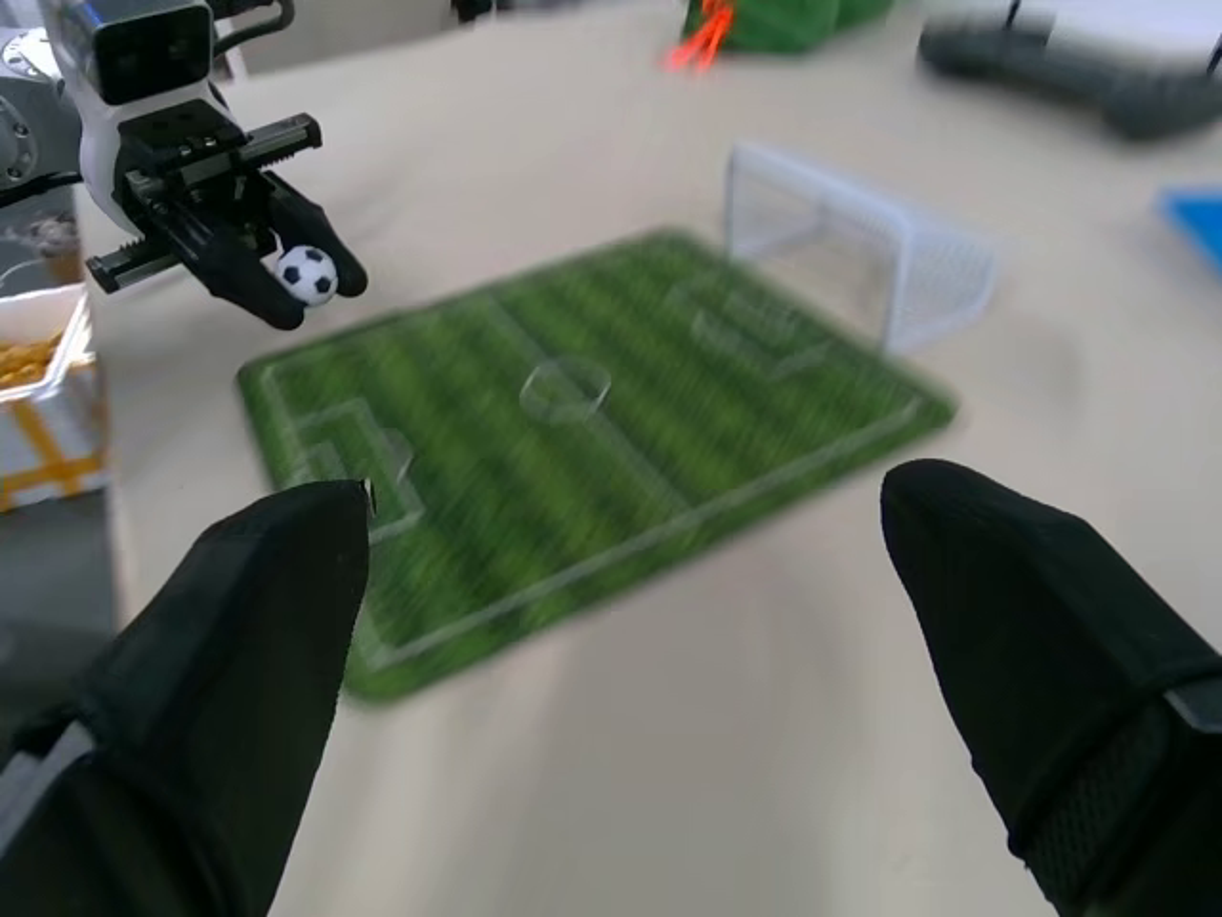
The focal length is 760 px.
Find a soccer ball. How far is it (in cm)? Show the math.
Position in the image: (308, 276)
Edge pixels: (286, 252), (330, 296)
Size in pixels = √((330 − 286)² + (296 − 252)²) = 62 px
Actual size ≈ 2.2 cm
Distance = focal length × actual size ÷ size in pixels = 760 × 2.2 ÷ 62 = 27.0 cm
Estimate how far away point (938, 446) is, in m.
0.264
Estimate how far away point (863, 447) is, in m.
0.265
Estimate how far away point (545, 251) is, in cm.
40.2
